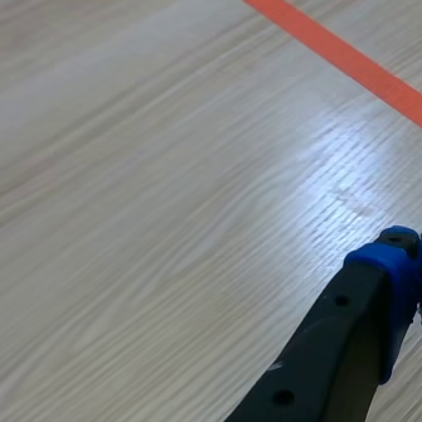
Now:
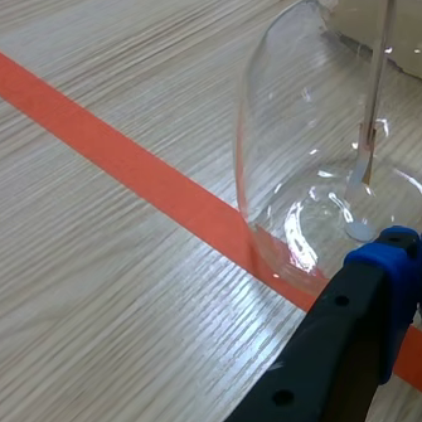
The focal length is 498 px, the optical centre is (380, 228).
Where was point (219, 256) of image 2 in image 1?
[421, 129]
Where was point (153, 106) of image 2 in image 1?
[363, 21]
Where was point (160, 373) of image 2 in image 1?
[389, 197]
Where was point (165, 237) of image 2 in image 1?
[383, 114]
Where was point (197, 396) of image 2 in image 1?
[414, 213]
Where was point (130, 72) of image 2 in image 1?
out of view
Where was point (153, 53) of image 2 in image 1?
out of view
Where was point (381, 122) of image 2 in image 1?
out of view
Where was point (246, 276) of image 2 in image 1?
out of view
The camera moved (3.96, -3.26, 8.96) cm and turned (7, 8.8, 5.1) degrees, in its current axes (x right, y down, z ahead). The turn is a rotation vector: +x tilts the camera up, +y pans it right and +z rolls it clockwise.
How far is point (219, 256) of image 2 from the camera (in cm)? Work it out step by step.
Match in image 1: (421, 129)
Lens distortion: small
Without the rotation = (421, 129) rotated by (-7, -8.8, -5.1) degrees = (338, 191)
Shift in x = 338 − 219 = 119 px
Pixels from centre = 338 − 380 = -42 px
Depth = (focal length × move right − pixels from centre × move ahead) / shift = (498 × 3.96 − (-42) × 8.96) / 119 = (1972.08 − (-376.32)) / 119 = 2348.4 / 119 = 19.7 cm
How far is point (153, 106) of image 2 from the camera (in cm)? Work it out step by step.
Match in image 1: (363, 21)
Lens distortion: small
Without the rotation = (363, 21) rotated by (-7, -8.8, -5.1) degrees = (272, 92)
Shift in x = 272 − 153 = 119 px
Pixels from centre = 272 − 380 = -108 px
Depth = (focal length × move right − pixels from centre × move ahead) / shift = (498 × 3.96 − (-108) × 8.96) / 119 = (1972.08 − (-967.68)) / 119 = 2939.76 / 119 = 24.7 cm
